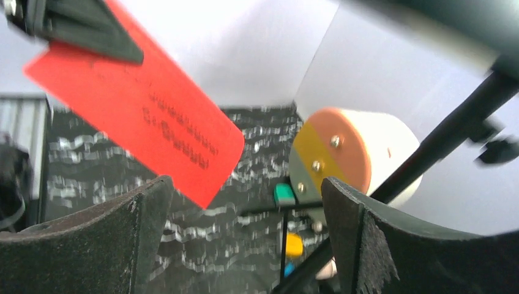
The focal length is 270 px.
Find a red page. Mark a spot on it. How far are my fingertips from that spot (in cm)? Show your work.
Where the fingertips would meet: pixel (245, 181), depth ≈ 14.9 cm
Red page: pixel (143, 102), depth ≈ 26.6 cm
Forward = object depth - fingertip depth = 26.6 - 14.9 = 11.7 cm
Right of the fingertips ≈ -10.9 cm
Down from the fingertips ≈ -6.5 cm
Straight-line distance = √(forward² + right² + down²) = √(11.7² + (-10.9)² + (-6.5)²) = 17.3 cm
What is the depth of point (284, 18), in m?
0.73
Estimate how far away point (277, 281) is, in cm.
50.1
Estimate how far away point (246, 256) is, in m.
0.52
